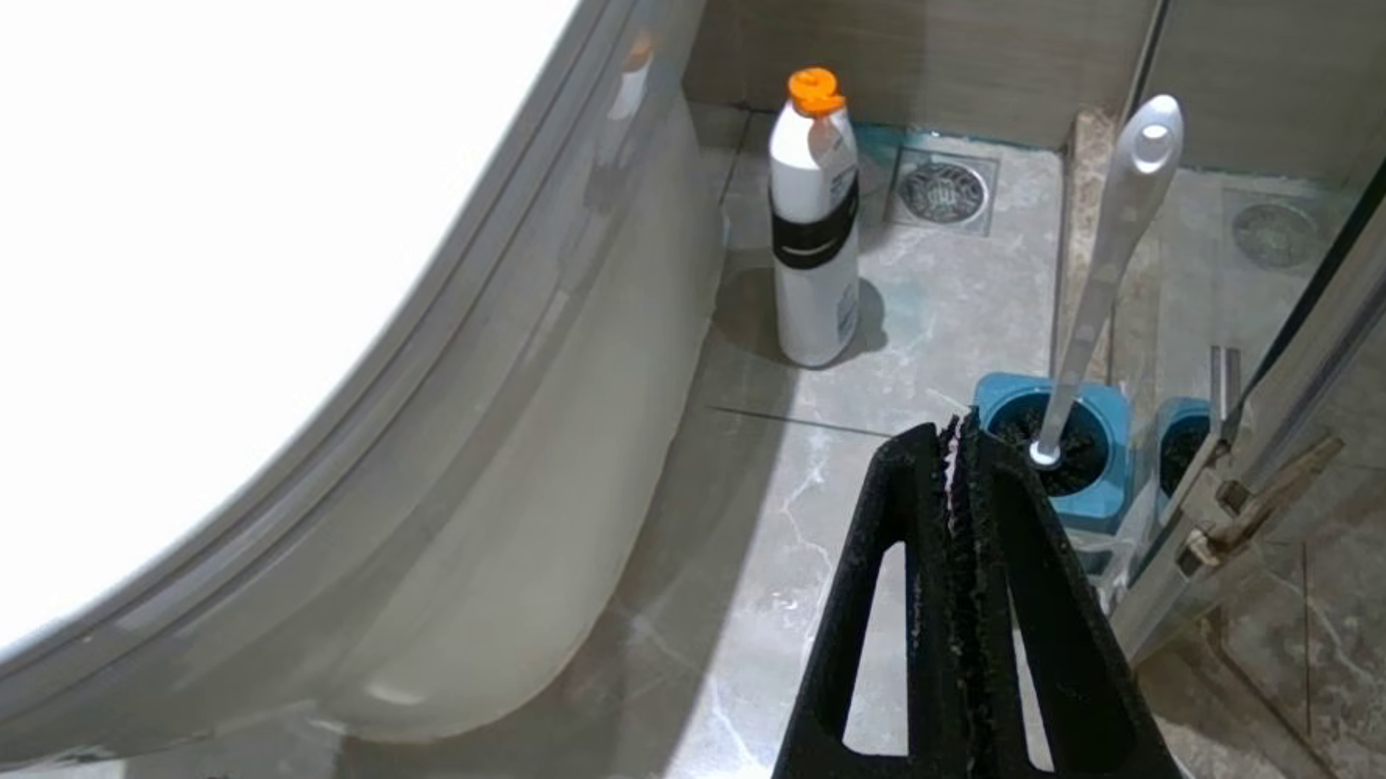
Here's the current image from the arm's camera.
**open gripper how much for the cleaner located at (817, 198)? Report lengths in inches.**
About 2.4 inches, judging by the image.

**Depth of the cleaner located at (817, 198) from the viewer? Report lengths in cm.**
It's roughly 66.6 centimetres from the lens.

